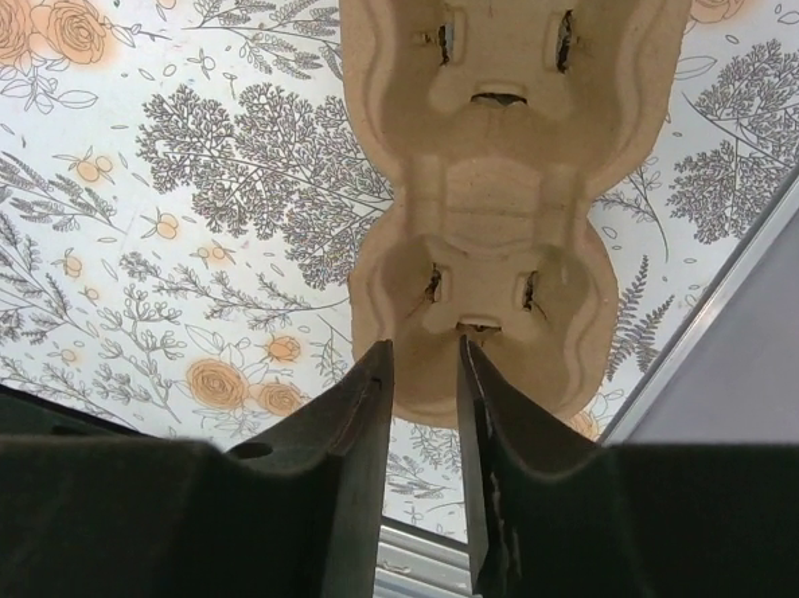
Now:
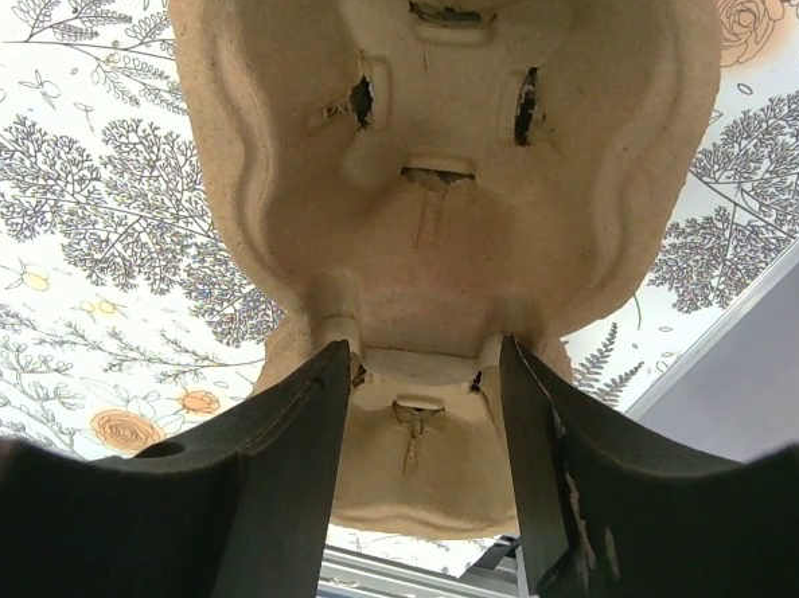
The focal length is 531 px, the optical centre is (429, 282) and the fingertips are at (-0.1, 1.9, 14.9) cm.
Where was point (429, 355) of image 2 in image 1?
[497, 217]
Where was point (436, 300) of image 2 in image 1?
[503, 167]
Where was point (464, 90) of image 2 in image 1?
[519, 30]
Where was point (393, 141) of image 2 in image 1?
[466, 73]
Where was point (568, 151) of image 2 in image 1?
[596, 50]
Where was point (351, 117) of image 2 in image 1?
[438, 50]
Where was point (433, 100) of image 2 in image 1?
[496, 39]
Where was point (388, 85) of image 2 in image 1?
[464, 29]
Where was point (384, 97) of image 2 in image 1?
[460, 38]
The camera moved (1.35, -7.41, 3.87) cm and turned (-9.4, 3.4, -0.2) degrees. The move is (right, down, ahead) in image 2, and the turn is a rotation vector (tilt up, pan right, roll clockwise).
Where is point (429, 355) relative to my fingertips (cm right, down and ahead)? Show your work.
Match in image 1: (497, 217)
Lens distortion: small
With the camera's turn undone = (497, 217) rotated by (9.4, -3.4, 0.2) degrees = (467, 127)
Shift in y = 127 - 355 = -228 px
Pixels from centre = 127 - 282 = -155 px
Depth = (focal length * move down - pixels from centre * move ahead) / shift = (531 * (-7.41) - (-155) * 3.87) / (-228) = (-3934.71 - (-599.85)) / (-228) = -3334.86 / (-228) = 14.6 cm
Right of the camera = (x - centre x) * depth / focal length = (429 - 429) * 14.6 / 531 = 0.0 cm
Down from the camera = (y - centre y) * depth / focal length = (355 - 282) * 14.6 / 531 = 2.0 cm
From the fingertips = (right, down, depth) - fingertips = (0.0, 2.0, 14.6) - (-0.1, 1.9, 14.9) = (0.1, 0.1, -0.3) cm
Is that point where the fingertips would close? yes
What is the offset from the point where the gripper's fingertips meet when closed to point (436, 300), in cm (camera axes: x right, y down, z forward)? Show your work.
Match in image 1: (503, 167)
Lens distortion: small
With the camera's turn undone = (503, 167) rotated by (9.4, -3.4, 0.2) degrees = (475, 73)
Shift in y = 73 - 300 = -227 px
Pixels from centre = 73 - 282 = -209 px
Depth = (focal length * move down - pixels from centre * move ahead) / shift = (531 * (-7.41) - (-209) * 3.87) / (-227) = (-3934.71 - (-808.83)) / (-227) = -3125.88 / (-227) = 13.8 cm
Right of the camera = (x - centre x) * depth / focal length = (436 - 429) * 13.8 / 531 = 0.2 cm
Down from the camera = (y - centre y) * depth / focal length = (300 - 282) * 13.8 / 531 = 0.5 cm
From the fingertips = (right, down, depth) - fingertips = (0.2, 0.5, 13.8) - (-0.1, 1.9, 14.9) = (0.3, -1.4, -1.1) cm
Is that point where the fingertips would close? no
